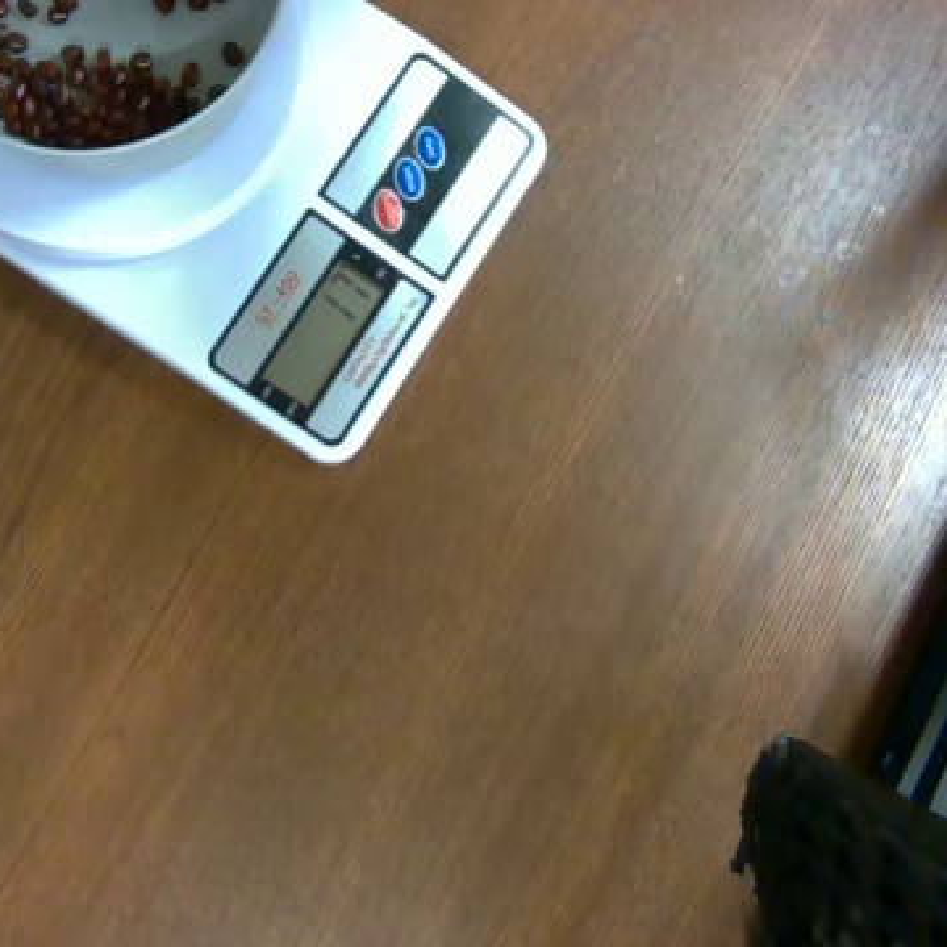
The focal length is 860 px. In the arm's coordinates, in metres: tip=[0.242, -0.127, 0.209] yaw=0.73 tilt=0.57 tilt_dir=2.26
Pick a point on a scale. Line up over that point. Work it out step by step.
Scale: pixel (274, 261)
Spot straight below the gripper: (341, 636)
Gap right in the image ≈ -0.026 m
Gap up in the image ≈ 0.133 m
Image right, in the arm's axes = (cos(yaw), sin(yaw)) = (cos(0.73), sin(0.73)) = (0.745, 0.667)
Image up, in the arm's axes = (-sin(yaw), cos(yaw)) = (-0.667, 0.745)
Move = gap right × image right + gap up × image up = -0.026 × (0.745, 0.667) + 0.133 × (-0.667, 0.745) = (-0.108, 0.082) m
Goal = tip + move = (0.242, -0.127) + (-0.108, 0.082) = (0.134, -0.045) m
Length of the move = √((-0.108)² + 0.082²) = 0.136 m
Lined up already (within 0.02 m)? 0.136 ≥ 0.02, so no
